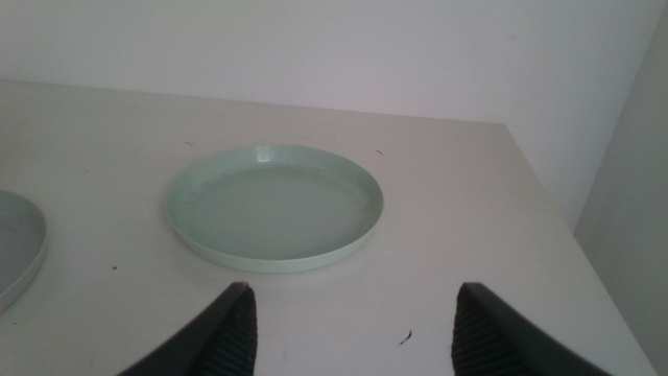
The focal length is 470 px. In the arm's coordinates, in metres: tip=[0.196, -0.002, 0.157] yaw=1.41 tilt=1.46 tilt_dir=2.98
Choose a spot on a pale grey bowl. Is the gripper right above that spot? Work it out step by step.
Pale grey bowl: pixel (19, 251)
Spot straight below the gripper: below the picture
Error right in the picture ≈ -0.234 m
Error up in the picture ≈ 0.196 m
Picture right, in the arm's axes = (cos(yaw), sin(yaw)) = (cos(1.41), sin(1.41)) = (0.160, 0.987)
Picture up, in the arm's axes = (-sin(yaw), cos(yaw)) = (-0.987, 0.160)
Move = error right × picture right + error up × picture up = -0.234 × (0.160, 0.987) + 0.196 × (-0.987, 0.160) = (-0.231, -0.200) m
Goal = tip + move = (0.196, -0.002) + (-0.231, -0.200) = (-0.035, -0.202) m
Distance to move = √((-0.231)² + (-0.200)²) = 0.306 m
Lined up (within 0.02 m)? 0.306 ≥ 0.02, so no
